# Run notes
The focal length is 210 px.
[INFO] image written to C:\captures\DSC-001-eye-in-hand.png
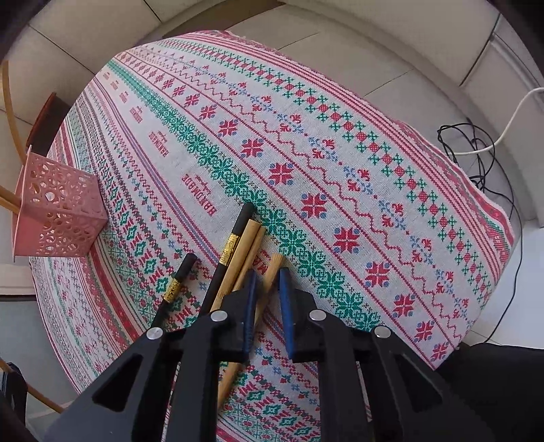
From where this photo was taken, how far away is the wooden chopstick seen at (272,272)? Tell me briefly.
120 mm.
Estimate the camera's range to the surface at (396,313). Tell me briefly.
103 mm, roughly.
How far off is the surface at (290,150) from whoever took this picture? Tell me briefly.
Close to 130 mm.
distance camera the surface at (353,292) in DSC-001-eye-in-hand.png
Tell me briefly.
Maybe 112 mm.
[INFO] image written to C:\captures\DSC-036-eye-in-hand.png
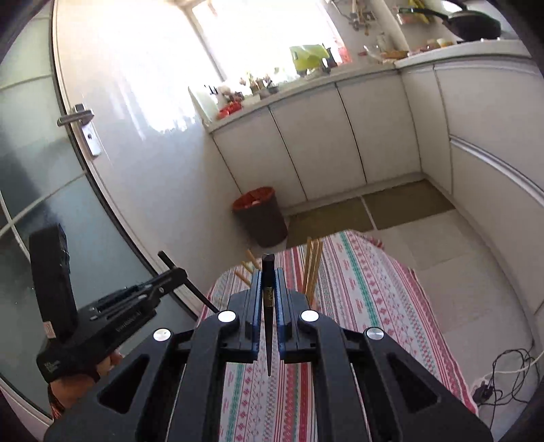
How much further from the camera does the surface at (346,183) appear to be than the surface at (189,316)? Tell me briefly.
About 619 mm further away.
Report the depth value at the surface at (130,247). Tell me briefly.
It's about 480 mm away.
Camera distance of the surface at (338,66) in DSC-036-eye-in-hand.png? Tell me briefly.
About 1217 mm from the camera.
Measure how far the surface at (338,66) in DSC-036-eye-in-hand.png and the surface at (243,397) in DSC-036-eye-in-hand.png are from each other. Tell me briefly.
Straight line: 1915 mm.
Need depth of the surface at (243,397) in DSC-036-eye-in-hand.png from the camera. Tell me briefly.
The camera is 328 mm from the surface at (243,397) in DSC-036-eye-in-hand.png.
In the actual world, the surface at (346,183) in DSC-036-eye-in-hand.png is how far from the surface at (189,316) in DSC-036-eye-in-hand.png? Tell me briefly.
My estimate is 1118 mm.
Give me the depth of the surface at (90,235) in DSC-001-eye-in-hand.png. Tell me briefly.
About 155 mm from the camera.
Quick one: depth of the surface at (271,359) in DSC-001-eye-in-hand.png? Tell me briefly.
The camera is 116 mm from the surface at (271,359) in DSC-001-eye-in-hand.png.
